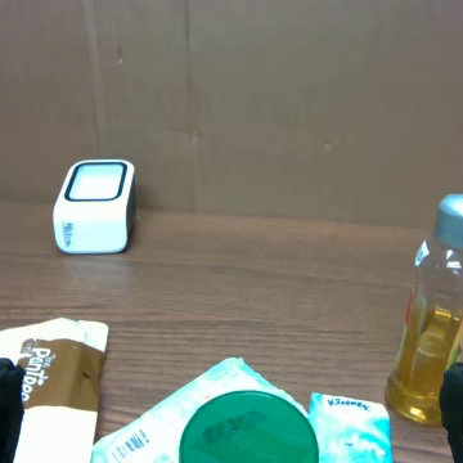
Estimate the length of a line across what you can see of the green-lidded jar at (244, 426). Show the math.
Actual span ≈ 5.7 cm
Edges: (185, 426), (311, 426)
Span in pixels = 311 - 185 = 126 px
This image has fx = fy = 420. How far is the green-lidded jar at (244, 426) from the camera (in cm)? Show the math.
Depth = focal length * actual span / span in pixels = 420 * 5.7 / 126 = 19.0 cm
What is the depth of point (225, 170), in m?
0.621
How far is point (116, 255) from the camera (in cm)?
52.8
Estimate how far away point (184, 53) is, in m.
0.561
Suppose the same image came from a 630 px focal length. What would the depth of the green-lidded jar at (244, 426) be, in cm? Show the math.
Depth = focal length * actual span / span in pixels = 630 * 5.7 / 126 = 28.5 cm
